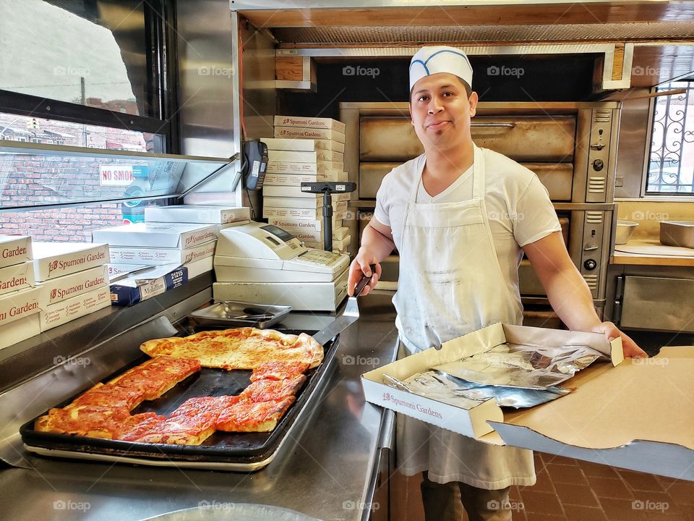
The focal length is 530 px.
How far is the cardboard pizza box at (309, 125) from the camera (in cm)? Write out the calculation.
Opposite edges: (273, 119), (345, 126)
Real size ~ 40.4 cm
Apparent size = sqrt((345 - 273)**2 + (126 - 119)**2) = 72 px
Depth = focal length * real size / apparent size = 530 * 40.4 / 72 = 297.4 cm
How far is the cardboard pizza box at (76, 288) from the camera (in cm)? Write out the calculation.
Opposite edges: (40, 295), (108, 274)
Real size ~ 20.4 cm
Apparent size = sqrt((108 - 40)**2 + (295 - 274)**2) = 71 px
Depth = focal length * real size / apparent size = 530 * 20.4 / 71 = 152.3 cm
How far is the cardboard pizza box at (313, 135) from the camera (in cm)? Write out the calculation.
Opposite edges: (273, 131), (345, 137)
Real size ~ 40.4 cm
Apparent size = sqrt((345 - 273)**2 + (137 - 131)**2) = 72 px
Depth = focal length * real size / apparent size = 530 * 40.4 / 72 = 297.4 cm
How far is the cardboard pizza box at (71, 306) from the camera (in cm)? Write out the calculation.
Opposite edges: (39, 321), (110, 294)
Real size ~ 21.9 cm
Apparent size = sqrt((110 - 39)**2 + (321 - 294)**2) = 76 px
Depth = focal length * real size / apparent size = 530 * 21.9 / 76 = 152.7 cm
